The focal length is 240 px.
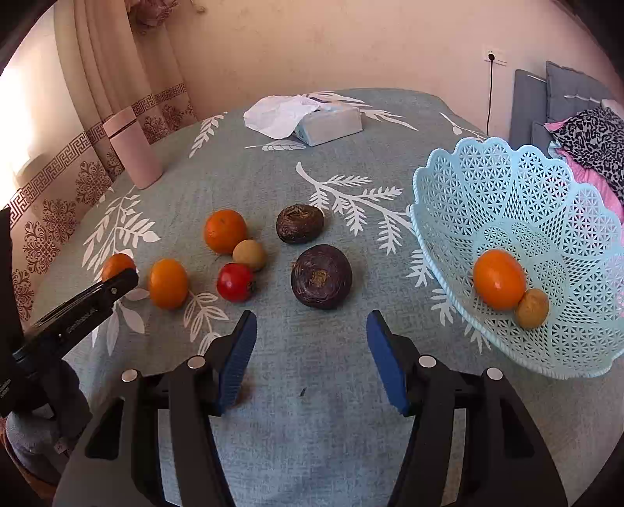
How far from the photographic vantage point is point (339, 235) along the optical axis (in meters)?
0.197

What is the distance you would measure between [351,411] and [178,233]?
245mm

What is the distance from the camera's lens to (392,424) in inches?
3.97

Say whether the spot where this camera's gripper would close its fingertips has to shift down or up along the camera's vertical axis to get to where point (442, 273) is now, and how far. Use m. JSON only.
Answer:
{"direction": "up", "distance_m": 0.028}

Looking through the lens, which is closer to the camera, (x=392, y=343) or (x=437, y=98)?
(x=392, y=343)

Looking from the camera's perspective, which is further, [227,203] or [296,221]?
[227,203]

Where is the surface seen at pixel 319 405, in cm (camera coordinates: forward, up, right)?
(11.7, -8.4, 0.6)

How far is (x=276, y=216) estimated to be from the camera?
228mm

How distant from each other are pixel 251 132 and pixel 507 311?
449 mm

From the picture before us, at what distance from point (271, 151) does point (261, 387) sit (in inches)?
11.66

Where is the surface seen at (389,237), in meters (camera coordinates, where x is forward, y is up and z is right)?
(0.186, 0.015, 0.065)

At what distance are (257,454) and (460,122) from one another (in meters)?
0.507

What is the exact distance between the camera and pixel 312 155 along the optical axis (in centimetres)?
28.8

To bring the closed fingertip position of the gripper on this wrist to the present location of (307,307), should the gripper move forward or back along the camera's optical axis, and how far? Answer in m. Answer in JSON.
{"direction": "forward", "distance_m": 0.031}

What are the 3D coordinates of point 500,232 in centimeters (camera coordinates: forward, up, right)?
(15.9, 2.1, 16.7)

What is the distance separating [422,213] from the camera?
14.2 cm

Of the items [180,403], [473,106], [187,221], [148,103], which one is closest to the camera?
[180,403]

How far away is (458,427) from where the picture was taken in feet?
0.289

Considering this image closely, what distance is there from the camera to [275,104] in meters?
0.302

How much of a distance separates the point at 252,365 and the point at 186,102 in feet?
3.692

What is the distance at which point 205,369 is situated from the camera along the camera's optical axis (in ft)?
0.235

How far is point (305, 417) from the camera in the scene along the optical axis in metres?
0.113

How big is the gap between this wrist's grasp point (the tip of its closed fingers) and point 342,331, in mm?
27

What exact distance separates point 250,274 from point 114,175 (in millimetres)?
625

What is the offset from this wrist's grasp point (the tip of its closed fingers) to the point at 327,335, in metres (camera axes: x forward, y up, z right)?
(0.016, -0.013, 0.011)

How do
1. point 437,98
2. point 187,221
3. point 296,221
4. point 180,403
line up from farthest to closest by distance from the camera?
point 437,98 → point 187,221 → point 296,221 → point 180,403

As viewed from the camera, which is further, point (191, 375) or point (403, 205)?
point (403, 205)
